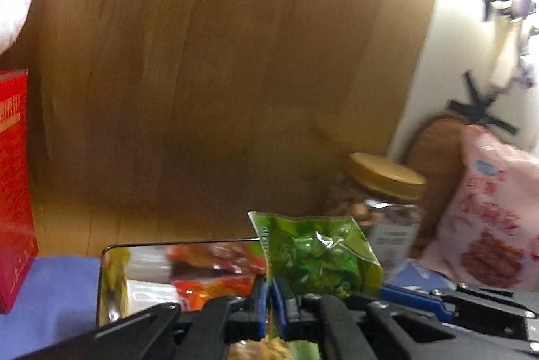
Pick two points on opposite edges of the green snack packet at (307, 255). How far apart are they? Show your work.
True span ≈ 6.4 cm
Opposite edges: (264, 254), (377, 259)
Apparent span = √((377 - 264)² + (259 - 254)²) = 113 px
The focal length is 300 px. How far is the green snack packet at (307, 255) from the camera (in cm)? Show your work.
Distance = focal length × true span / apparent span = 300 × 6.4 / 113 = 17.0 cm
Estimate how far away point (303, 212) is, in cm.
38.4
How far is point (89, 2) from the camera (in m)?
0.184
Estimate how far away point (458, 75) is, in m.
0.328
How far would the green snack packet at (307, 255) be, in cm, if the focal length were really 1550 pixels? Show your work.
Distance = focal length × true span / apparent span = 1550 × 6.4 / 113 = 87.8 cm
